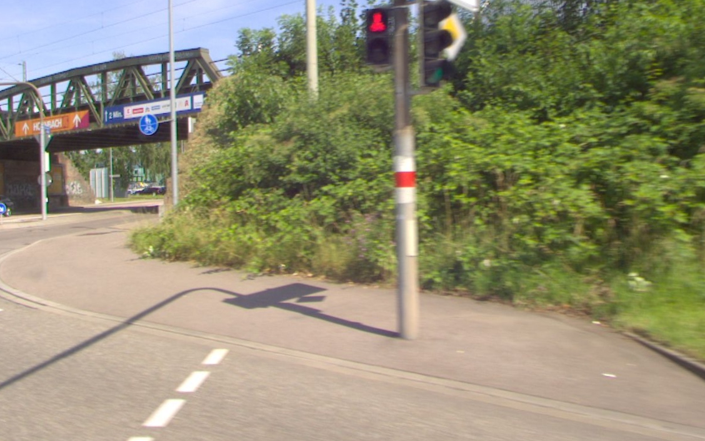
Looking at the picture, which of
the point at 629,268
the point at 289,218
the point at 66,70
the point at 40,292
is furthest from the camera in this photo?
the point at 66,70

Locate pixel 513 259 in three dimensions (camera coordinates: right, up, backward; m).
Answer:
(2.16, -0.49, -8.32)

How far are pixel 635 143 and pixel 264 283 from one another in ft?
18.7

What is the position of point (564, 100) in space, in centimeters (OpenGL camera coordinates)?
(436, 239, -1260)

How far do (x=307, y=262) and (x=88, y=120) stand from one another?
3233cm

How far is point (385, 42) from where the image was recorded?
233 inches

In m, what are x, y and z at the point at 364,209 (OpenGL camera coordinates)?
(0.19, 0.18, -10.21)

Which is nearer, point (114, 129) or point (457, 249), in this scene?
point (457, 249)

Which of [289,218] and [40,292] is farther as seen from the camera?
[289,218]

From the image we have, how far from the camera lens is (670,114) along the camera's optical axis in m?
8.98

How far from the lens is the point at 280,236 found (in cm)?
965

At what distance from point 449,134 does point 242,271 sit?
4.52m

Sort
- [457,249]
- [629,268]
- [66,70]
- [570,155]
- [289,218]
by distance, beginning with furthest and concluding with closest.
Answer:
[66,70], [289,218], [570,155], [457,249], [629,268]

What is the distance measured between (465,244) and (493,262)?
1.65 feet

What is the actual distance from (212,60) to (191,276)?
2427 cm

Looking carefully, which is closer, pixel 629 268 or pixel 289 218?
pixel 629 268

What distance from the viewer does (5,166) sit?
4881 centimetres

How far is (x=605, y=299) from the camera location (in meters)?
7.19

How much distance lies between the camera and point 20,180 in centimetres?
5158

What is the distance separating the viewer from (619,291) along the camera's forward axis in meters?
6.91

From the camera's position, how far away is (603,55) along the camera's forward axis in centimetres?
1223

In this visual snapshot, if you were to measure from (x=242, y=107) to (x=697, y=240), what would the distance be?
40.3 ft

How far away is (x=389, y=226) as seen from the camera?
30.4 feet
